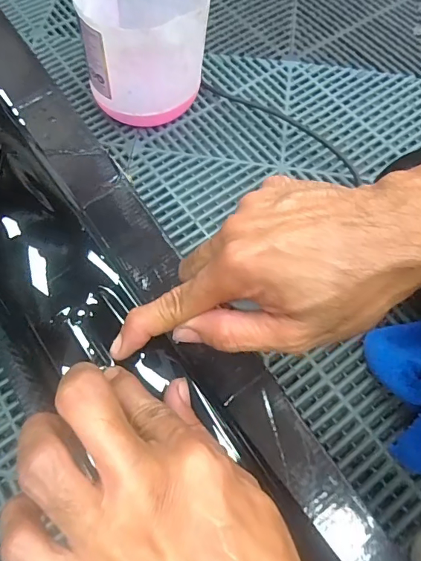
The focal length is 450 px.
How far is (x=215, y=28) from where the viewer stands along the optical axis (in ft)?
2.259

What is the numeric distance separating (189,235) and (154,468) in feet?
1.259

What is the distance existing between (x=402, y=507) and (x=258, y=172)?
0.384m

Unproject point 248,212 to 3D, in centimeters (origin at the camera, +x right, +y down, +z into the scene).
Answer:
(2.0, -3.7, 24.4)

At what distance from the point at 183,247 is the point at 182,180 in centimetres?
9.5

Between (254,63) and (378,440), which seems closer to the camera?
(378,440)

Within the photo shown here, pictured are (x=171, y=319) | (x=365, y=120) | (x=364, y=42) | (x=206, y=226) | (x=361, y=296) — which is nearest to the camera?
(x=361, y=296)

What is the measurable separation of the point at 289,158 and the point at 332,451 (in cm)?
34.7

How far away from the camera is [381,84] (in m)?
0.651

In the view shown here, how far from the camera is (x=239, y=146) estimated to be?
59.7cm

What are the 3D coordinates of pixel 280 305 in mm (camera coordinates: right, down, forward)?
(33, 11, 227)

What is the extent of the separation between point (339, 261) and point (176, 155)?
41.0 centimetres

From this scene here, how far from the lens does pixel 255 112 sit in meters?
0.614

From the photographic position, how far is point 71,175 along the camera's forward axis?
0.381 metres

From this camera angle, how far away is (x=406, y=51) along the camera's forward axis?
68.0 cm

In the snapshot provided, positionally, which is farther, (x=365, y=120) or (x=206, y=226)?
(x=365, y=120)

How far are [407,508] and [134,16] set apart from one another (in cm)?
63.8

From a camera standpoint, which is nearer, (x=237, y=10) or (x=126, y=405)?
(x=126, y=405)

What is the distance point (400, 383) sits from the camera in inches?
17.88

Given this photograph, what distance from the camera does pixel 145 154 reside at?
0.583 meters

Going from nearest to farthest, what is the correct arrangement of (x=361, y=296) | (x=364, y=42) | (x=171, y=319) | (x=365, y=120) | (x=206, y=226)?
(x=361, y=296) < (x=171, y=319) < (x=206, y=226) < (x=365, y=120) < (x=364, y=42)

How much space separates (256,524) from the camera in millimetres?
181

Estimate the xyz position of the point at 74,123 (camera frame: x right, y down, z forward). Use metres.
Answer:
(-0.130, -0.150, 0.411)
